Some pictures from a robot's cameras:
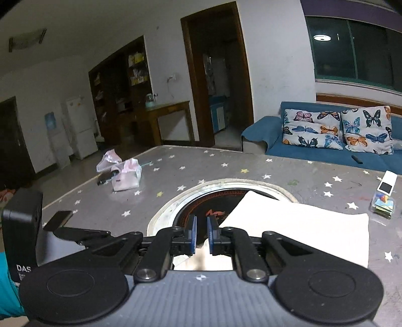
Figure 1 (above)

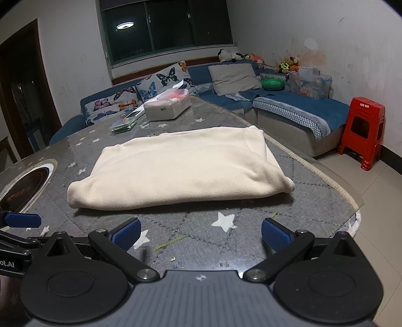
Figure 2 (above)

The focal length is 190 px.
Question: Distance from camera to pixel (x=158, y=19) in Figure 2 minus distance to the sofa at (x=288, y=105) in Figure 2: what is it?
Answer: 0.78 metres

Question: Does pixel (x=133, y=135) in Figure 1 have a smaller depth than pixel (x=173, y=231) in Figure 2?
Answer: no

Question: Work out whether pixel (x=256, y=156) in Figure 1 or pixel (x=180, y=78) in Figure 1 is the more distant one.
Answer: pixel (x=180, y=78) in Figure 1

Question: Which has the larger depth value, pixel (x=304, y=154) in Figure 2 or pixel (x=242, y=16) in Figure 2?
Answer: pixel (x=242, y=16) in Figure 2

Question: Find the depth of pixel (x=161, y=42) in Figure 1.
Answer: 2.36 metres

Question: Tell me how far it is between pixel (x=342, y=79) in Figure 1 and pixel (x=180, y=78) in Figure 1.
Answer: 2.45 metres

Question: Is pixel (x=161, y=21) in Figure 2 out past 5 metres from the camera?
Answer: no

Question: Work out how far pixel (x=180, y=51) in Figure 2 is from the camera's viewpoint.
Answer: 2.37 metres

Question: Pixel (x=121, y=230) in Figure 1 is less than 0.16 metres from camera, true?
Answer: no

